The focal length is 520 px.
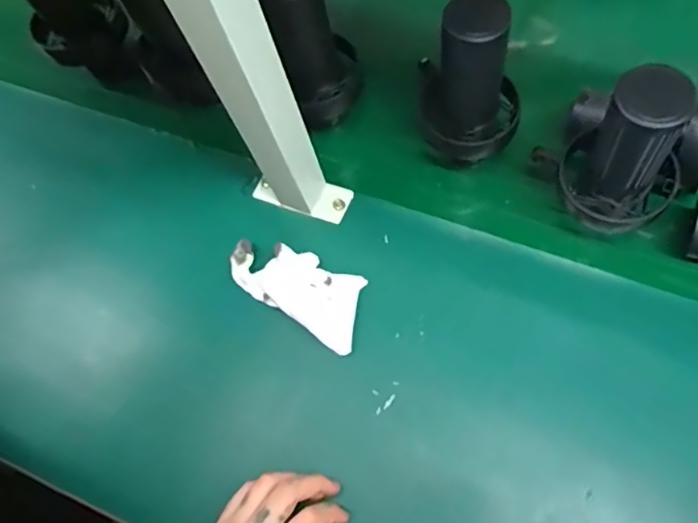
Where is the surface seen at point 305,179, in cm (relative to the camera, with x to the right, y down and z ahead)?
(-4.0, -7.8, 49.5)

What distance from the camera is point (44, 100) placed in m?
0.637

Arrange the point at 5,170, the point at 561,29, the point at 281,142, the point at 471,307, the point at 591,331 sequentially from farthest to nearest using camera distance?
the point at 561,29
the point at 5,170
the point at 471,307
the point at 591,331
the point at 281,142

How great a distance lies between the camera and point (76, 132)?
64.8 centimetres

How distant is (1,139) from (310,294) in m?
0.427

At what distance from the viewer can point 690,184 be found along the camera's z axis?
0.460 metres

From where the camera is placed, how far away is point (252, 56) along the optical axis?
0.359m

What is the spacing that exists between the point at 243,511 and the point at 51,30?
21.33 inches

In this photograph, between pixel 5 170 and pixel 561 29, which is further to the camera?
pixel 561 29

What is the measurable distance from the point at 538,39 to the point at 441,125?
20.2 cm

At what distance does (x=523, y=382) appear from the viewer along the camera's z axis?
0.553 metres

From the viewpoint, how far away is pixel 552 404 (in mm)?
531

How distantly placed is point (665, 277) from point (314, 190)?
367 millimetres

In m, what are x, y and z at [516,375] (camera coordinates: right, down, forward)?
(0.184, 0.125, 0.555)

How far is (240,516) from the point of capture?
0.397 metres

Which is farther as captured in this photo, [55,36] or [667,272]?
[55,36]

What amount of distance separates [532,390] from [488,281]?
0.426 feet

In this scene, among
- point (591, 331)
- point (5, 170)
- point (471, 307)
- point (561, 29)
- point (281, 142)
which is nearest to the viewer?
point (281, 142)

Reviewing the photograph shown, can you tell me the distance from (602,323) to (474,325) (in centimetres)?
13.4

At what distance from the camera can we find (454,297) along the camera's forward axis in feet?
1.868

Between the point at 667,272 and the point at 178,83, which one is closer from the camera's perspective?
the point at 667,272

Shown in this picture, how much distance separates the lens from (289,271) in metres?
0.483

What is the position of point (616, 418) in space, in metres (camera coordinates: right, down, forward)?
(0.266, 0.156, 0.496)
